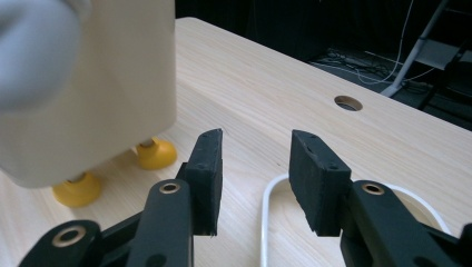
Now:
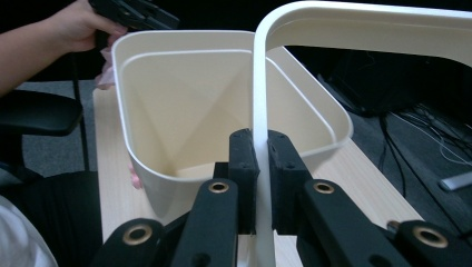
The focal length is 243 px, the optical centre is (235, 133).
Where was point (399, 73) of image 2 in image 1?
[301, 19]
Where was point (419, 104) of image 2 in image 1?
[328, 48]
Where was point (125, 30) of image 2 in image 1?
out of view
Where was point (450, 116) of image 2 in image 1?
[355, 50]
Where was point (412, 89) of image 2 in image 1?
[318, 33]
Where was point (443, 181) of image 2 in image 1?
hidden
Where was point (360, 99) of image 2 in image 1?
hidden
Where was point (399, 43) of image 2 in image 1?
out of view
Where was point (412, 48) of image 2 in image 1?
out of view
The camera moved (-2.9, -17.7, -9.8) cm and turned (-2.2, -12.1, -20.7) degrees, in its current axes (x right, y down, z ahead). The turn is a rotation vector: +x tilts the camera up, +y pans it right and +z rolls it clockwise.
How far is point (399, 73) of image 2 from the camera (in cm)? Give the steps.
Match in image 1: (301, 19)
Lens distortion: small
With the camera's turn undone = (301, 19) rotated by (2.2, 12.1, 20.7) degrees = (405, 39)
Parallax in y = 39 − 73 = -34 px
Pixels from centre = 39 − 133 = -94 px
Depth = (focal length × move down − pixels from centre × move ahead) / parallax = (243 × (-17.7) − (-94) × (-9.8)) / (-34) = (-4301.1 − 921.2) / (-34) = -5222.3 / (-34) = 153.6 cm
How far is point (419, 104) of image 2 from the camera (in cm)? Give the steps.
Match in image 1: (328, 48)
Lens distortion: small
With the camera's turn undone = (328, 48) rotated by (2.2, 12.1, 20.7) degrees = (425, 80)
Parallax in y = 80 − 104 = -24 px
Pixels from centre = 80 − 133 = -53 px
Depth = (focal length × move down − pixels from centre × move ahead) / parallax = (243 × (-17.7) − (-53) × (-9.8)) / (-24) = (-4301.1 − 519.4) / (-24) = -4820.5 / (-24) = 200.9 cm
